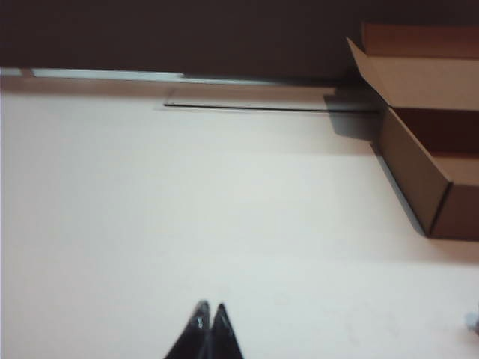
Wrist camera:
Question: For alignment with the box seen at x=419, y=172, would you move the gripper left or right? Format: JSON
Answer: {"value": "right"}

Question: Robot self-check: advance 10 cm in gripper direction; still short of the box seen at x=419, y=172? Format: JSON
Answer: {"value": true}

